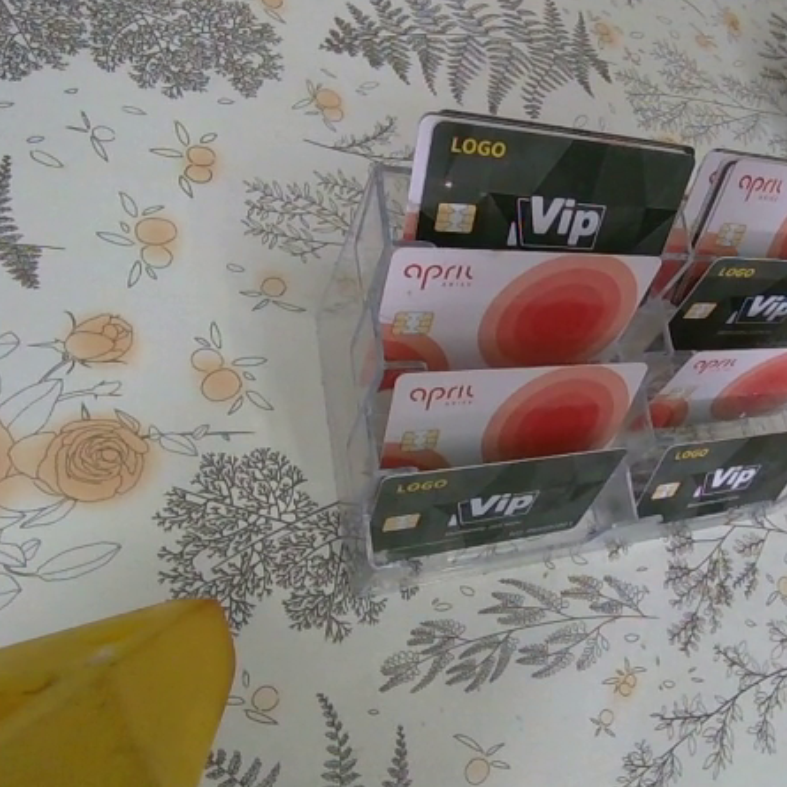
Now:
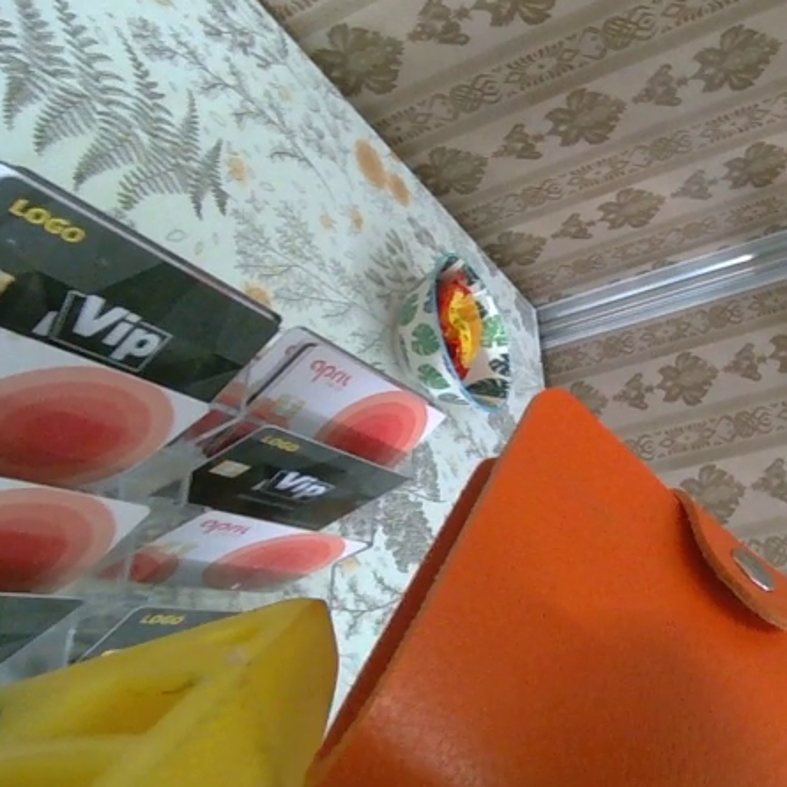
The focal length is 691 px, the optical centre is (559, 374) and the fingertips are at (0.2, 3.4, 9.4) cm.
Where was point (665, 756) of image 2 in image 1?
out of view
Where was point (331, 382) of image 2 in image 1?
[765, 194]
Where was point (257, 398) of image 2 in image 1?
[700, 236]
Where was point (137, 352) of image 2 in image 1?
[585, 232]
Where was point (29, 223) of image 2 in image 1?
[467, 155]
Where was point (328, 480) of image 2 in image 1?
out of view
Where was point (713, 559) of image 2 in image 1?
out of view
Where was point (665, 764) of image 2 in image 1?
out of view
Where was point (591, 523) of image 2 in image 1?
out of view
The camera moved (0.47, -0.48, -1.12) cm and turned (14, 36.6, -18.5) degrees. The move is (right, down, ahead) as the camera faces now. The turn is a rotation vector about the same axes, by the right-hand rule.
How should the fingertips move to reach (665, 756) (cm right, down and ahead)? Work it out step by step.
In image 1: out of view, so can't triangulate
Depth ~ 8.5 cm
Right of the camera = (x - centre x) * depth / focal length = (665 - 559) * 8.5 / 691 = 1.3 cm
Down from the camera = (y - centre y) * depth / focal length = (756 - 374) * 8.5 / 691 = 4.7 cm
Offset = (right, down, depth) - fingertips = (1.3, 4.7, 8.5) - (0.2, 3.4, 9.4) = (1.1, 1.3, -0.9) cm
Is that point where the fingertips would close? yes
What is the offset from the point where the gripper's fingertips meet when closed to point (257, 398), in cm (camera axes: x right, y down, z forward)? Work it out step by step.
In image 1: (700, 236)
Lens distortion: small
Corrected for the turn = (700, 236) rotated by (-14, -36.6, 18.5) degrees = (254, 384)
Disparity in y = 384 - 398 = -14 px
Pixels from centre = 384 - 374 = 10 px
Depth = (focal length * move down - pixels from centre * move ahead) / disparity = (691 * (-0.48) - 10 * (-1.12)) / (-14) = (-331.68 - (-11.2)) / (-14) = -320.48 / (-14) = 22.9 cm
Right of the camera = (x - centre x) * depth / focal length = (257 - 559) * 22.9 / 691 = -10.0 cm
Down from the camera = (y - centre y) * depth / focal length = (398 - 374) * 22.9 / 691 = 0.8 cm
Offset = (right, down, depth) - fingertips = (-10.0, 0.8, 22.9) - (0.2, 3.4, 9.4) = (-10.2, -2.6, 13.5) cm
Is that point where the fingertips would close? no
